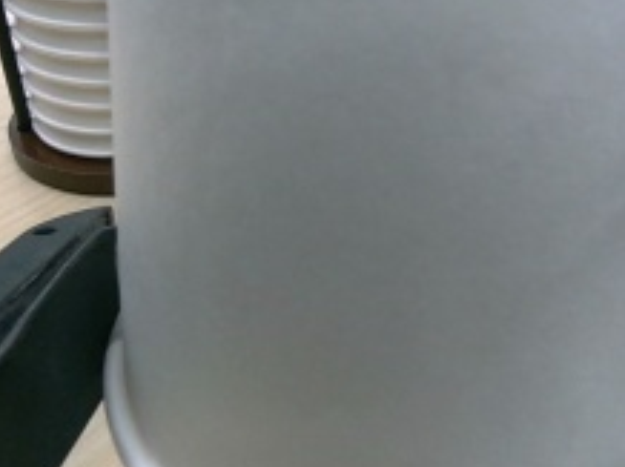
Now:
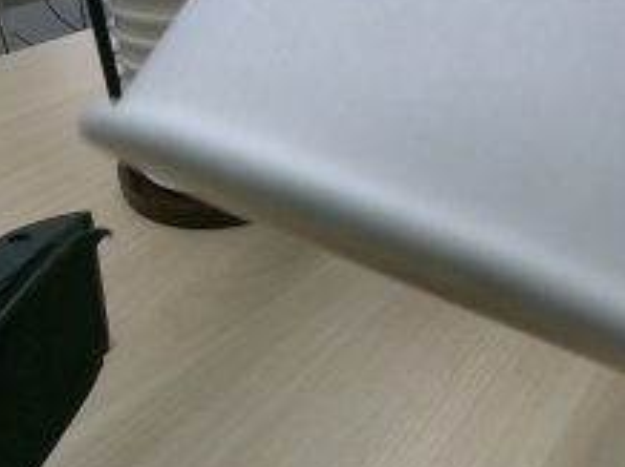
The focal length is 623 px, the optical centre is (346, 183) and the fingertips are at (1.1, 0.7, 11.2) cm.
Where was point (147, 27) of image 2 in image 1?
out of view
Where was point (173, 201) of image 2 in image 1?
[75, 167]
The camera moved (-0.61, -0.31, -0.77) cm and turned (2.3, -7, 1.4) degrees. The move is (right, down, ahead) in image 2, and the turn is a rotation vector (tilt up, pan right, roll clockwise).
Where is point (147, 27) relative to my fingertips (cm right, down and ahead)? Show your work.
Match in image 1: out of view, so can't triangulate
Depth ~ 25.1 cm
Right of the camera = (x - centre x) * depth / focal length = (147 - 346) * 25.1 / 623 = -8.0 cm
Down from the camera = (y - centre y) * depth / focal length = (27 - 183) * 25.1 / 623 = -6.3 cm
From the fingertips = (right, down, depth) - fingertips = (-8.0, -6.3, 25.1) - (1.1, 0.7, 11.2) = (-9.1, -7.0, 13.9) cm
Between the fingers? no
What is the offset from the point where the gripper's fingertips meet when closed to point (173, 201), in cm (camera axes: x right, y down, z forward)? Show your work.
Match in image 1: (75, 167)
Lens distortion: small, but there's too little parallax to triangulate reliably
Depth ~ 28.4 cm
Right of the camera = (x - centre x) * depth / focal length = (173 - 346) * 28.4 / 623 = -7.9 cm
Down from the camera = (y - centre y) * depth / focal length = (201 - 183) * 28.4 / 623 = 0.8 cm
From the fingertips = (right, down, depth) - fingertips = (-7.9, 0.8, 28.4) - (1.1, 0.7, 11.2) = (-9.0, 0.1, 17.2) cm
Between the fingers? no
